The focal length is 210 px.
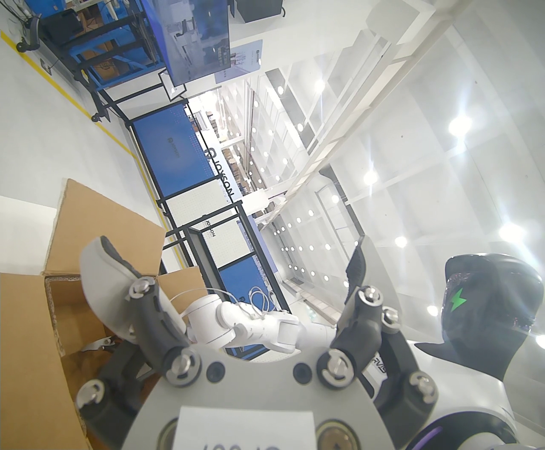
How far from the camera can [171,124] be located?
333.8cm

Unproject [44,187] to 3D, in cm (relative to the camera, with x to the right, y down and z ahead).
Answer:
(-137.0, -26.4, 120.1)

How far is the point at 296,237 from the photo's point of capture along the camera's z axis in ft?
21.440

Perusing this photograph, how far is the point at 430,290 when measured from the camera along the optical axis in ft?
13.525

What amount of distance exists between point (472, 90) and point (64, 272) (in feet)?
17.794

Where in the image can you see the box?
(25, 324)

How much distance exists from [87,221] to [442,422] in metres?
0.617

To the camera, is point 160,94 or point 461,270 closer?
point 461,270

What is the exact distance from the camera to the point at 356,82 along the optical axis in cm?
421.2

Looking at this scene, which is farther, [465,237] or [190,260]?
[465,237]

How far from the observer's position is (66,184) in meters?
0.240

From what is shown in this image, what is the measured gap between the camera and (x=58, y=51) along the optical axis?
1632 mm

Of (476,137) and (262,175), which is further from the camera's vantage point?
(262,175)

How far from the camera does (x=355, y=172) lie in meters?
4.991

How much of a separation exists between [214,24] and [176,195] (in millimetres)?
2245

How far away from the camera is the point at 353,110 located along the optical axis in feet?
13.830

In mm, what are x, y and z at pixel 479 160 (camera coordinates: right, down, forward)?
(4246, -1325, 3627)

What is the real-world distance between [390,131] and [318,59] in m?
2.190
